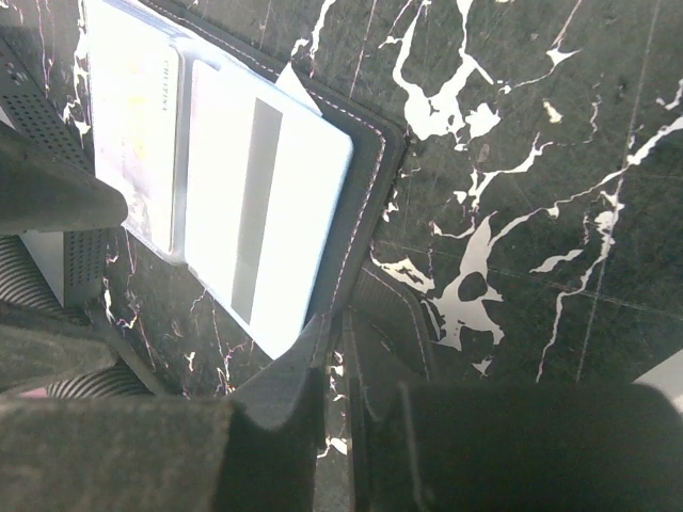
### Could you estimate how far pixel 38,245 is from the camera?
approx. 29.2 cm

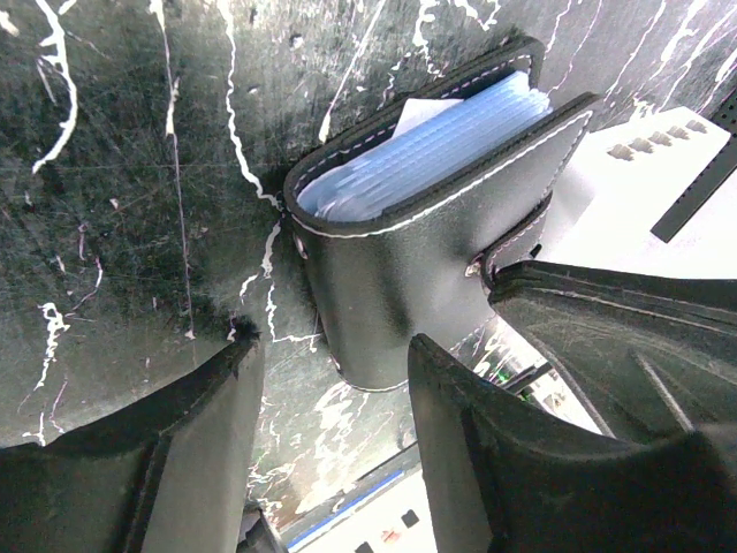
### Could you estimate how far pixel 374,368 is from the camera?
approx. 16.1 cm

